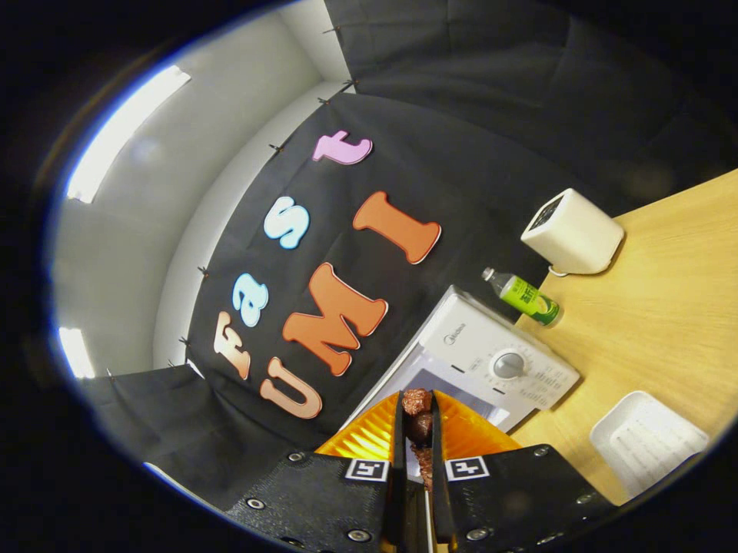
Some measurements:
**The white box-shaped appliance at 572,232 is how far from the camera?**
Roughly 32.3 cm from the viewpoint.

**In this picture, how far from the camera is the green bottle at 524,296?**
Looks like 42.9 cm.

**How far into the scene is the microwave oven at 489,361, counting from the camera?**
Around 26.9 cm.

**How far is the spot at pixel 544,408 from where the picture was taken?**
Roughly 23.9 cm.

